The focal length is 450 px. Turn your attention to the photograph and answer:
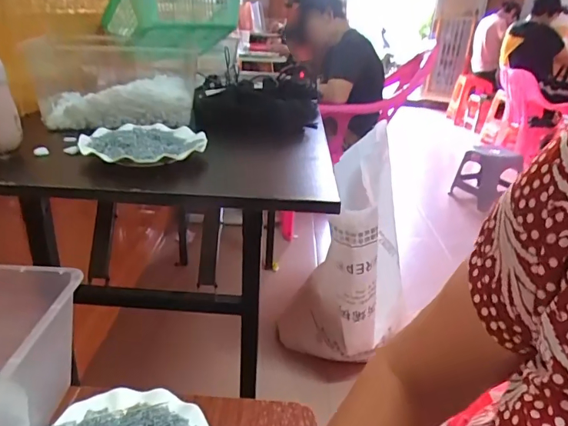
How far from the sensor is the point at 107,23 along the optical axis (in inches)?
52.80

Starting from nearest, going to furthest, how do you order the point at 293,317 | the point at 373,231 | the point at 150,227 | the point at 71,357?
1. the point at 71,357
2. the point at 373,231
3. the point at 293,317
4. the point at 150,227

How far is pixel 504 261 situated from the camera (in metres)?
0.268

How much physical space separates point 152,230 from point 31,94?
1.101 meters

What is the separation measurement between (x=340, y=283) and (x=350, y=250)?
10.4 centimetres

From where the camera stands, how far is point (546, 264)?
0.235m

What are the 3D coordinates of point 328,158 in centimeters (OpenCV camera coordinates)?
(10.2, -12.5, 103.7)

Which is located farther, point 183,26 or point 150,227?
point 150,227

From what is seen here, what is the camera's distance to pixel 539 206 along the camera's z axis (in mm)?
243

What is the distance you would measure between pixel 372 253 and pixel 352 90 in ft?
3.142

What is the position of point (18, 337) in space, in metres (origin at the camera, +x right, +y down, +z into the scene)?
(-0.354, 0.166, 0.600)

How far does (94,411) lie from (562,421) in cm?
45.0

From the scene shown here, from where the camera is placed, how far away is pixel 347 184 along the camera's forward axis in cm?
128.5

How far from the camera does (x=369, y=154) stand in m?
1.282

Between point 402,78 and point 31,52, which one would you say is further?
point 402,78

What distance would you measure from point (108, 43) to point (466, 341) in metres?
1.153

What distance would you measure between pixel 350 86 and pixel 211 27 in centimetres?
78.5

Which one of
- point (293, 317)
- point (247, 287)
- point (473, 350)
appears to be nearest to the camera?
point (473, 350)

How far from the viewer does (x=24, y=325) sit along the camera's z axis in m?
0.585

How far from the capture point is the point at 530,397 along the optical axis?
0.243 metres

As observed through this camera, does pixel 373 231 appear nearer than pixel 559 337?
No

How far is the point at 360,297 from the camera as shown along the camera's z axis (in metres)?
1.084

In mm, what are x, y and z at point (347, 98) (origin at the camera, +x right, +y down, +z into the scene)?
(250, -453, 1793)
